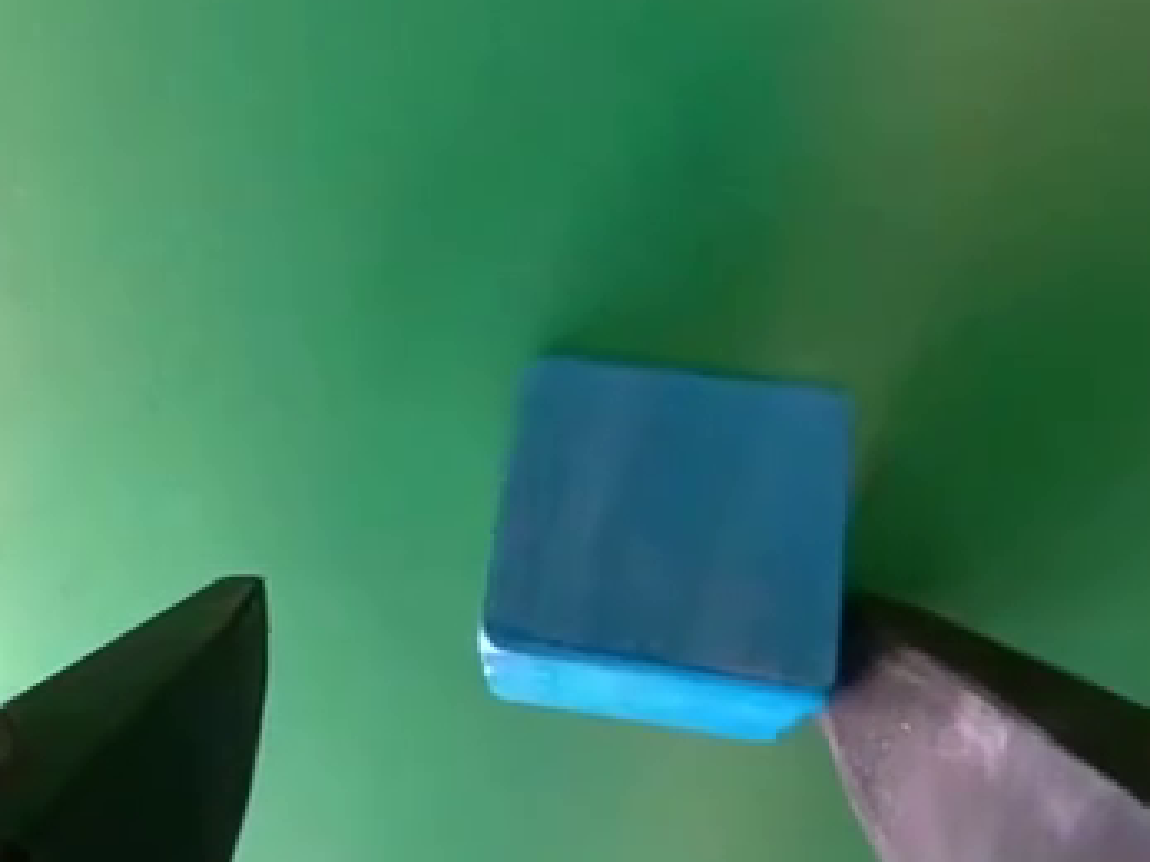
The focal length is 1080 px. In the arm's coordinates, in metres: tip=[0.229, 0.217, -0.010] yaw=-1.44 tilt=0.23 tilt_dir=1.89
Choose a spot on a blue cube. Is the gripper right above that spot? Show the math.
Blue cube: at (661, 621)
Spot straight below the gripper: (563, 631)
Offset right in the image ≈ 0.010 m
Offset up in the image ≈ 0.014 m
Image right, in the arm's axes = (cos(yaw), sin(yaw)) = (cos(-1.44), sin(-1.44)) = (0.130, -0.991)
Image up, in the arm's axes = (-sin(yaw), cos(yaw)) = (0.991, 0.130)
Move = offset right * image right + offset up * image up = 0.010 * (0.130, -0.991) + 0.014 * (0.991, 0.130) = (0.015, -0.008) m
Target = tip + move = (0.229, 0.217) + (0.015, -0.008) = (0.244, 0.209) m
Distance to move = sqrt(0.015^2 + (-0.008)^2) = 0.017 m
Lined up (within 0.02 m)? 0.017 < 0.02, so yes
